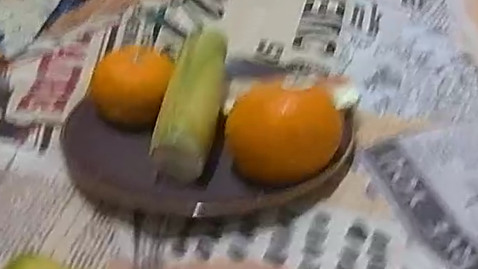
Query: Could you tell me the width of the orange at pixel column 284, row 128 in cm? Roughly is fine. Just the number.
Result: 6
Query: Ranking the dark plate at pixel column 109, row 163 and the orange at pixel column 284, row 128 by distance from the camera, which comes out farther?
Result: dark plate
